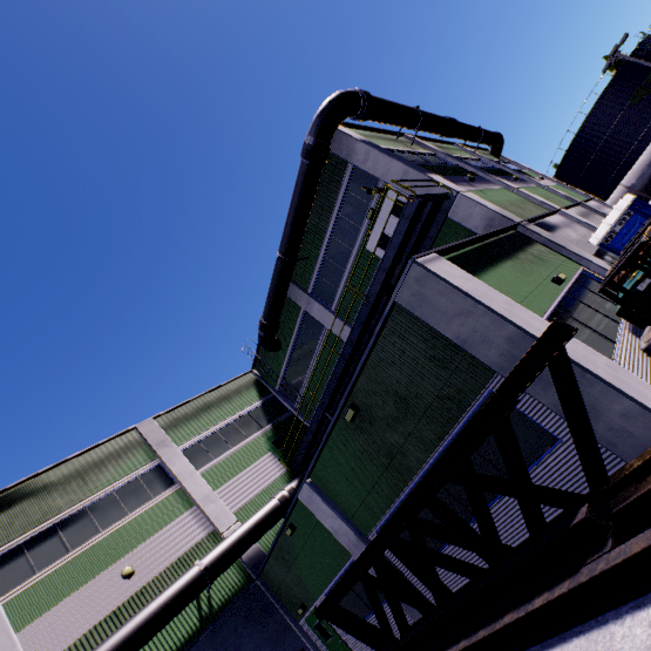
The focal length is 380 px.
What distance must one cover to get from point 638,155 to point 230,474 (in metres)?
53.0

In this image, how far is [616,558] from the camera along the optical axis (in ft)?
13.6

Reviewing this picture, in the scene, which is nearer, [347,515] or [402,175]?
[347,515]

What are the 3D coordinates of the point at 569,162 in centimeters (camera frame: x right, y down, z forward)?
(3082, -2051, 4661)

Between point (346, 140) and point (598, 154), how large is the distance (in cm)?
4364

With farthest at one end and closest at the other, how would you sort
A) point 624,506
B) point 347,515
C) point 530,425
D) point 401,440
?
point 347,515 → point 401,440 → point 530,425 → point 624,506

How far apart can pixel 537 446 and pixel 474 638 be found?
3423 mm

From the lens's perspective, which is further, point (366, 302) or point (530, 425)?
point (366, 302)

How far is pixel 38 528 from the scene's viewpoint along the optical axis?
1576 centimetres

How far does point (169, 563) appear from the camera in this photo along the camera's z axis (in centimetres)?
1602

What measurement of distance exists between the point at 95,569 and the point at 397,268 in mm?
17034

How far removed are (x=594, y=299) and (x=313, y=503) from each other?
1014 centimetres

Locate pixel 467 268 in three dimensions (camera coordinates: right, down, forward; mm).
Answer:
(3242, -1300, 8448)

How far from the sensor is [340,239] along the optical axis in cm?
1848

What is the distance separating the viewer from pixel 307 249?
65.1 feet

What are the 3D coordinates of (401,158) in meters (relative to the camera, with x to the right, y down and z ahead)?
(3.19, -6.89, 15.61)

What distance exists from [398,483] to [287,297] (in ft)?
46.7

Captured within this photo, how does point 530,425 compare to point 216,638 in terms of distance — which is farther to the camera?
point 216,638

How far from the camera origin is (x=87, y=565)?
1522 cm

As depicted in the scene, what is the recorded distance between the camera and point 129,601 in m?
14.7

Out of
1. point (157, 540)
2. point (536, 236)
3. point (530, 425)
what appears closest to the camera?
point (530, 425)

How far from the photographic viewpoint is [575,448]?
21.2 feet

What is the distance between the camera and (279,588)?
15591mm
